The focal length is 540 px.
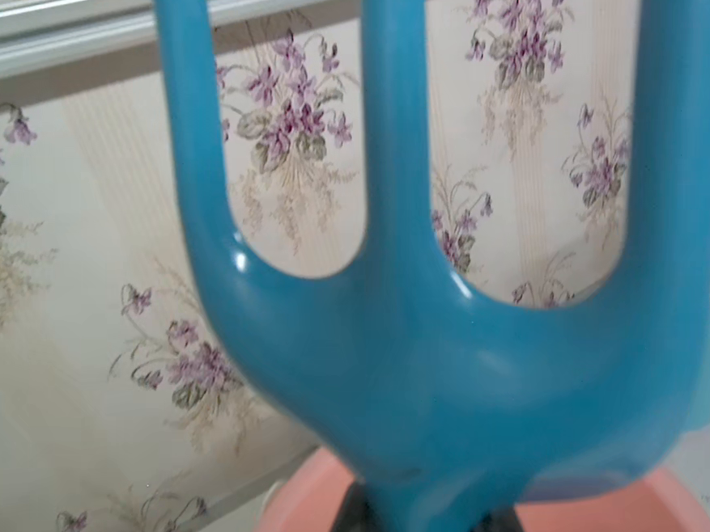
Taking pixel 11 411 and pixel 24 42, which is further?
pixel 11 411

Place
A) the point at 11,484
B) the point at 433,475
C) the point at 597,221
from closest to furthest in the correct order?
the point at 433,475 < the point at 11,484 < the point at 597,221

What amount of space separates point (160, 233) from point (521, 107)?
1.067 feet

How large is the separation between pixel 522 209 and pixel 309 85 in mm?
266

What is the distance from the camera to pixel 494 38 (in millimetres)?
443

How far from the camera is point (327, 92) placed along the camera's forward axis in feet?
1.339

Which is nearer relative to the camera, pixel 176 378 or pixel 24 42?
pixel 24 42

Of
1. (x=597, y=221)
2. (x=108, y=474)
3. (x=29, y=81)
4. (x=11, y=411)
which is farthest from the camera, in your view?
(x=597, y=221)

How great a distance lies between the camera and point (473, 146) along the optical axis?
1.586 ft

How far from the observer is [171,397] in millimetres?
476

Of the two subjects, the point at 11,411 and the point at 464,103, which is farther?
the point at 464,103

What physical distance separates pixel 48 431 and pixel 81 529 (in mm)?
99

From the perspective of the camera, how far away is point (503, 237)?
0.552 m

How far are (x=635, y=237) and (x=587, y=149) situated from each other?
1.832 feet

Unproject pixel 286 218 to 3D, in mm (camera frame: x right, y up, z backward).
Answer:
(-51, 37, -439)

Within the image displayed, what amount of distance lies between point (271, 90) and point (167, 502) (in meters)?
0.341

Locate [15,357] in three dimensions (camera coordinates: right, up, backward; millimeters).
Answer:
(-219, -53, -407)

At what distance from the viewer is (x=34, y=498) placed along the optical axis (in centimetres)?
46.4

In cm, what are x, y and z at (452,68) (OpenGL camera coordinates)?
(8.3, 15.7, -43.9)

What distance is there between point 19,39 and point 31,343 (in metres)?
0.194

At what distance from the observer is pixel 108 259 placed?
0.403 m

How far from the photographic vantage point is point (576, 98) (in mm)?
518

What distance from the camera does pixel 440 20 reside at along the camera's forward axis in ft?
1.363
